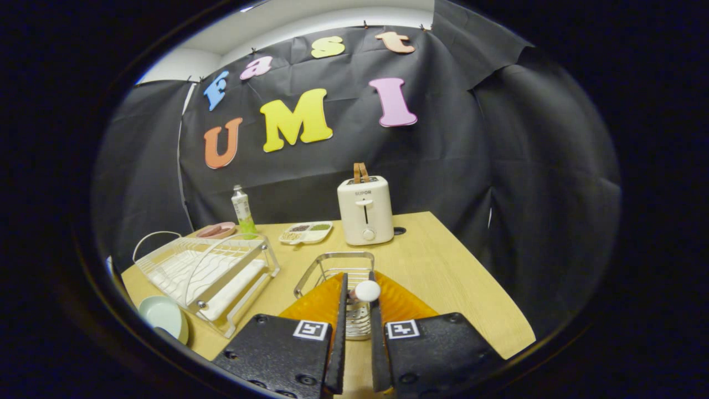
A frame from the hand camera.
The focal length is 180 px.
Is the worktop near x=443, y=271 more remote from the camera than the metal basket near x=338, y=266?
Nope
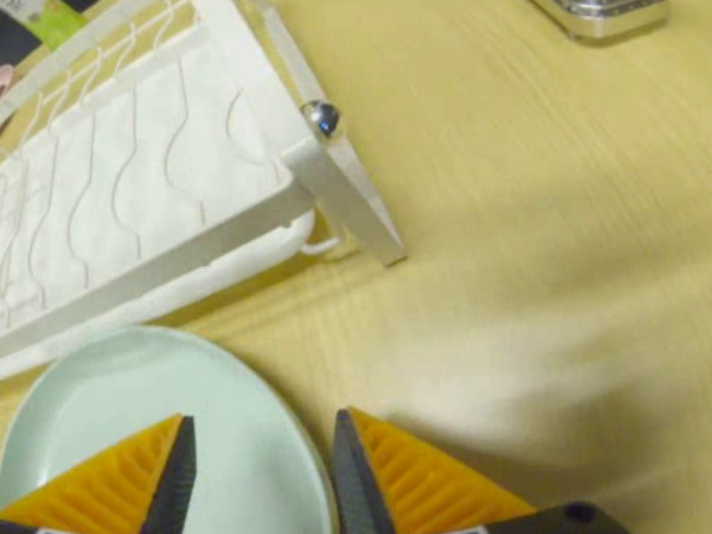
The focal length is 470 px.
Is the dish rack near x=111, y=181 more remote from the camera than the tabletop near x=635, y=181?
Yep
